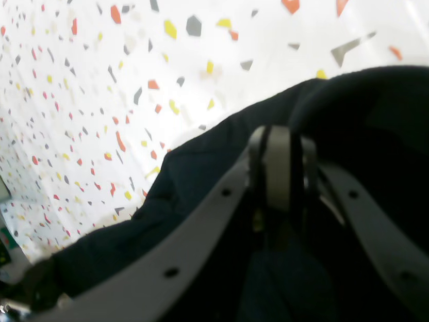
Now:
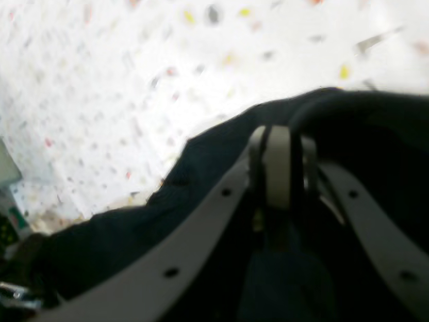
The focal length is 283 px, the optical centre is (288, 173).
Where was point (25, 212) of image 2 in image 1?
[14, 232]
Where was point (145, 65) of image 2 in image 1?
[128, 79]
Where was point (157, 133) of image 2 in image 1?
[140, 147]
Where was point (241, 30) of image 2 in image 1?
[220, 40]
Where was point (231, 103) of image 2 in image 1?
[211, 114]
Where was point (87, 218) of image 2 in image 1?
[74, 236]
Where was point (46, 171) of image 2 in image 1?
[34, 189]
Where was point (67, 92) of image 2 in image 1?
[54, 108]
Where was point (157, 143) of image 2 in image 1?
[140, 157]
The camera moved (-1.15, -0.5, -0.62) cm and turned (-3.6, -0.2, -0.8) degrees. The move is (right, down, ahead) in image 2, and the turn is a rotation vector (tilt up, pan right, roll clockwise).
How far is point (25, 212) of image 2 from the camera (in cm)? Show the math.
Same point in image 1: (14, 232)
Lens distortion: too large to triangulate
Estimated depth ≈ 57.9 cm
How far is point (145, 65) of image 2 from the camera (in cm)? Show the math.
Same point in image 1: (128, 79)
Lens distortion: small
Without the rotation = (128, 79) rotated by (3.6, 0.2, 0.8) degrees = (127, 57)
Disparity in x = 127 − 145 = -18 px
Pixels from centre = 127 − 288 = -161 px
Depth = (focal length × move right − pixels from centre × move ahead) / disparity = (283 × (-1.15) − (-161) × (-0.62)) / (-18) = (-325.45 − 99.82) / (-18) = -425.27 / (-18) = 23.6 cm
